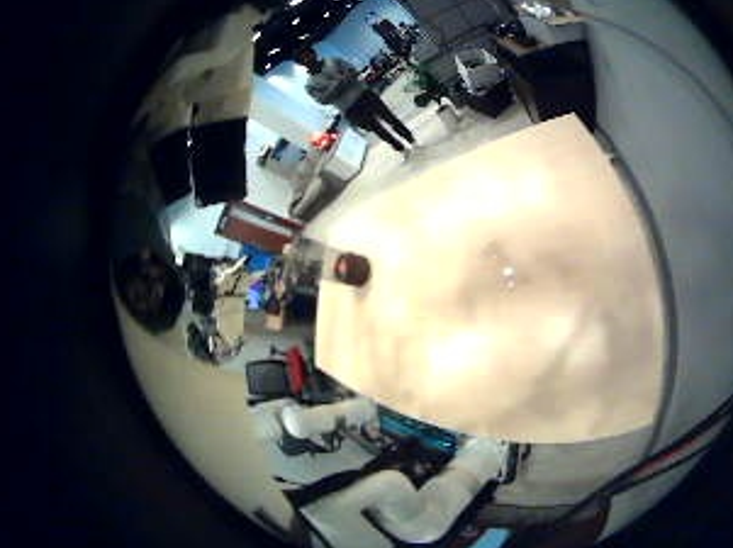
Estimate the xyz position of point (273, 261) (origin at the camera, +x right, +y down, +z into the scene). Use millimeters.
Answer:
(-987, -98, 1959)

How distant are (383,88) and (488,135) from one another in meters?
4.651

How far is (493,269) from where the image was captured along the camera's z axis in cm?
31.9

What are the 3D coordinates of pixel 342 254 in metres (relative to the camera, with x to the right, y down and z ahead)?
(-0.082, -0.063, 0.632)

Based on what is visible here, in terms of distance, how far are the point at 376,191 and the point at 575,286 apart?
7.609 feet

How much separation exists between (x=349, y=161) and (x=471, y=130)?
198.4 centimetres

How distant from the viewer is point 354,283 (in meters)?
0.675

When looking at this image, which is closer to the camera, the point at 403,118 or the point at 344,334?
the point at 344,334

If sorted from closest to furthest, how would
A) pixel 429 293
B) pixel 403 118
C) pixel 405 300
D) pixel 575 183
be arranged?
pixel 575 183, pixel 429 293, pixel 405 300, pixel 403 118

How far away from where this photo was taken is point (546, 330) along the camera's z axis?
0.705ft

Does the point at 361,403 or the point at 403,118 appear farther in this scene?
the point at 403,118

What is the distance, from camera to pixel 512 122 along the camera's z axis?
840 millimetres

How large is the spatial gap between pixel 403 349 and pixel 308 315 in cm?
259.3

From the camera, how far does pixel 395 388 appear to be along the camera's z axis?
0.496 metres

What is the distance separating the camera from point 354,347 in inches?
27.03

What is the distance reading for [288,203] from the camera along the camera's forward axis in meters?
4.379

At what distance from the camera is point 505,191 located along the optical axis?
1.009 feet

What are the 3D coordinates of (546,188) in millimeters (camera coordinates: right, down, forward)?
(362, -173, 223)

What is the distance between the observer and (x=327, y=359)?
2.806 feet

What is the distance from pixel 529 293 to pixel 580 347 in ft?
0.470

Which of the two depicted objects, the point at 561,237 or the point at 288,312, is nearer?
the point at 561,237

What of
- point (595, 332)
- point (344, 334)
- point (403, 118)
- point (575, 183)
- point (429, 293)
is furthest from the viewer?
point (403, 118)

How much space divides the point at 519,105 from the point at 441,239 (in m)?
1.763
